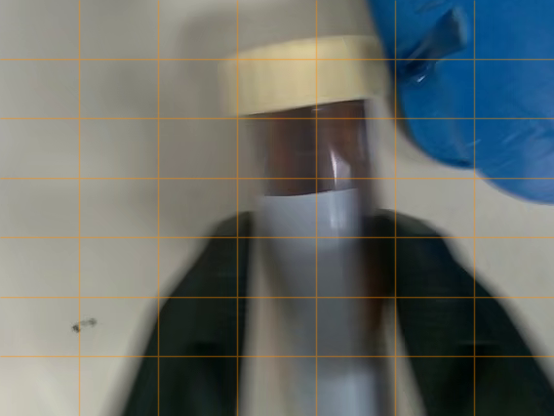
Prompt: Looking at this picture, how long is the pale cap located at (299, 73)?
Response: 3.6 cm.

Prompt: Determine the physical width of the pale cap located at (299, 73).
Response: 1.3 cm.

